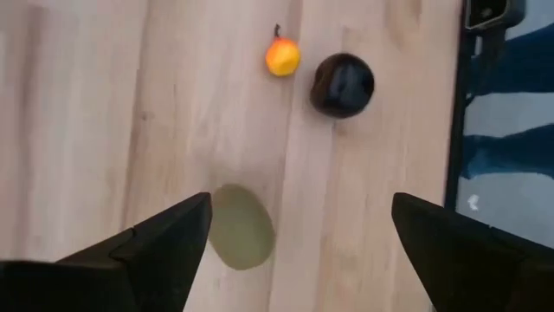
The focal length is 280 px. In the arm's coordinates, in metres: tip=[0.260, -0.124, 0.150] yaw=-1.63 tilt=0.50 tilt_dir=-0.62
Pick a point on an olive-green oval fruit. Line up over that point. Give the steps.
Olive-green oval fruit: at (241, 226)
Going straight down, the gripper lands at: (245, 190)
Gap right in the image ≈ -0.008 m
Gap up in the image ≈ -0.025 m
Image right, in the arm's axes = (cos(yaw), sin(yaw)) = (cos(-1.63), sin(-1.63)) = (-0.059, -0.998)
Image up, in the arm's axes = (-sin(yaw), cos(yaw)) = (0.998, -0.059)
Move = gap right × image right + gap up × image up = -0.008 × (-0.059, -0.998) + (-0.025) × (0.998, -0.059) = (-0.024, 0.009) m
Goal = tip + move = (0.260, -0.124) + (-0.024, 0.009) = (0.236, -0.115) m
Length of the move = √((-0.024)² + 0.009²) = 0.026 m
Lined up before the move (within 0.02 m)? 0.026 ≥ 0.02, so no
